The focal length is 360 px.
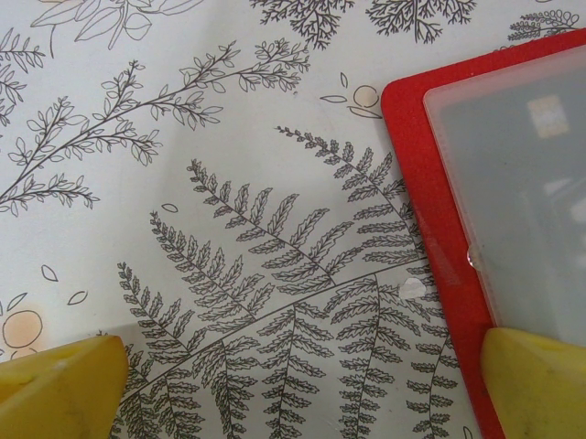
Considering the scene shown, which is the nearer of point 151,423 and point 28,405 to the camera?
point 28,405

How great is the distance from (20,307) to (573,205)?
0.165 m

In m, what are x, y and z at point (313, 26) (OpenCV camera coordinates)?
(0.005, -0.061, 0.112)

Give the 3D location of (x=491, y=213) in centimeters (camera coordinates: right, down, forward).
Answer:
(5.5, -0.2, 10.0)

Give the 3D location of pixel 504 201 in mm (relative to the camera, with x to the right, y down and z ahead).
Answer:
(59, -5, 100)

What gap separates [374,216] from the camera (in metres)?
0.103

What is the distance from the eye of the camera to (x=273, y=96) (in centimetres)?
11.0

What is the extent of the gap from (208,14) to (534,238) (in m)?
0.120

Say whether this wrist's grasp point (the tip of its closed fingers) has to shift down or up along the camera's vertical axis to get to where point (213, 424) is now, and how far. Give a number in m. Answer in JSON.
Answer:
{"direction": "down", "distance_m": 0.023}

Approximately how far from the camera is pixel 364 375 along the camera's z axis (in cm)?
9.8

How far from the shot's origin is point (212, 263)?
0.345 feet

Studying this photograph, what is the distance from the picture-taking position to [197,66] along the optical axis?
0.113 meters

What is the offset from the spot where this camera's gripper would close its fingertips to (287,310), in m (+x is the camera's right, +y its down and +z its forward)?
(-0.004, -0.009, 0.008)

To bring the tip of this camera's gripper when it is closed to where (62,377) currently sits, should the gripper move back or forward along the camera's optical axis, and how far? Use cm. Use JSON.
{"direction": "back", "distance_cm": 2.2}

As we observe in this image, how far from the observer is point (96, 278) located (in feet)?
0.353

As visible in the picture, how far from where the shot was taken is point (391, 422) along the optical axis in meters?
0.096

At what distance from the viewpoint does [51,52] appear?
11.8 centimetres

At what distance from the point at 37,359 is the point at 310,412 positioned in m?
0.068

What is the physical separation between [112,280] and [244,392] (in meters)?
0.051

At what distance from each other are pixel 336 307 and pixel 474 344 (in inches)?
1.49

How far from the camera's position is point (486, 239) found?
9.9cm

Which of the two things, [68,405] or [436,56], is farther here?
[436,56]

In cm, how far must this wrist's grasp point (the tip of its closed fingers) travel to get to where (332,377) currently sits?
1.3

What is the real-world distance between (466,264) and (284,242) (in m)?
0.051

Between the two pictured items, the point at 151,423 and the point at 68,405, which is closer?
the point at 68,405
